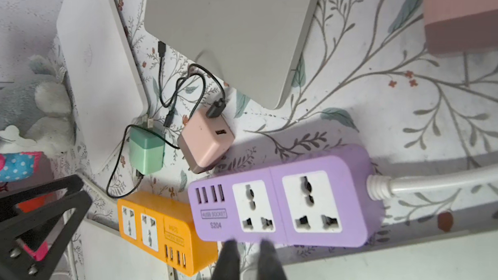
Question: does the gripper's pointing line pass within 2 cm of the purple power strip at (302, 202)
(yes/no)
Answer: No

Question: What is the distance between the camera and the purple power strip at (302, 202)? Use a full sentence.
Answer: As far as I can tell, the purple power strip at (302, 202) is 17.7 cm from the camera.

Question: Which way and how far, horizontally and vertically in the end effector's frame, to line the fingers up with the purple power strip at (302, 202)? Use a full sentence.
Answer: To line the gripper up with the purple power strip at (302, 202) in its own frame, it should move 3.4 cm to the right and 4.5 cm down.

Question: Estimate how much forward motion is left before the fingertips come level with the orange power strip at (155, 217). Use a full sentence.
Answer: Counting only the direction the gripper points, the orange power strip at (155, 217) is ahead of the jaw tips by 15.3 cm.

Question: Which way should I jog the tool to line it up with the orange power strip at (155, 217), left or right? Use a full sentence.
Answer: The orange power strip at (155, 217) lies to the gripper's left.

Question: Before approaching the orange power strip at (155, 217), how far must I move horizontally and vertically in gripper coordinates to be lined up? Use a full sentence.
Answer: To center the orange power strip at (155, 217) on the tool axis, the gripper moves 10.1 cm to the left and 15.3 cm down.

